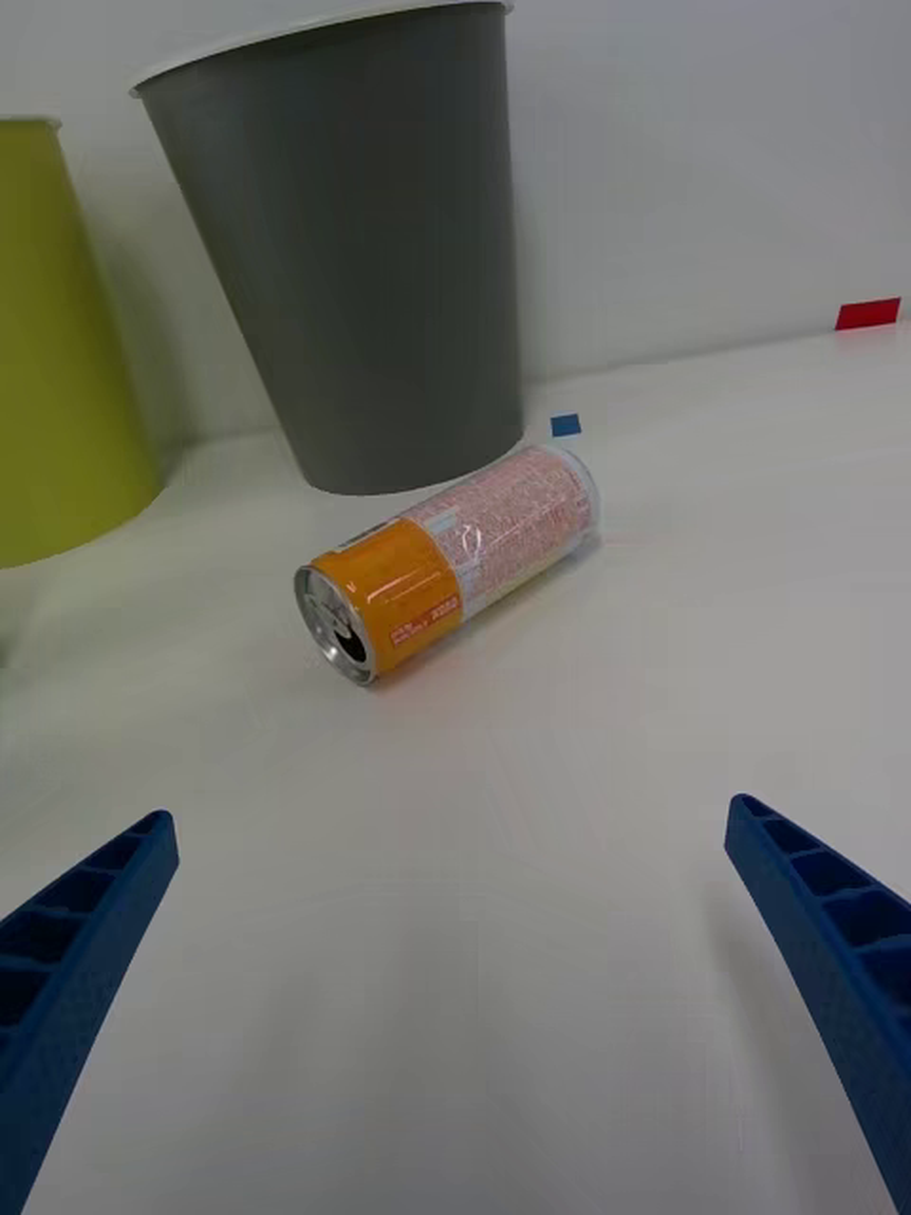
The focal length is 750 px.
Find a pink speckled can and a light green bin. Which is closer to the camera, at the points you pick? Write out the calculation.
Pink speckled can: at (452, 555), depth ≈ 28.9 cm
Light green bin: at (61, 350), depth ≈ 43.8 cm
Compare the depths: 28.9 < 43.8
Closer to the camera: pink speckled can
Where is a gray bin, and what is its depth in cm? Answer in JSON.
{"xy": [346, 251], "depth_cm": 37.4}
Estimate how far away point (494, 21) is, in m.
0.361
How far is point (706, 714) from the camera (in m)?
0.249
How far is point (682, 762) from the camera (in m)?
0.235
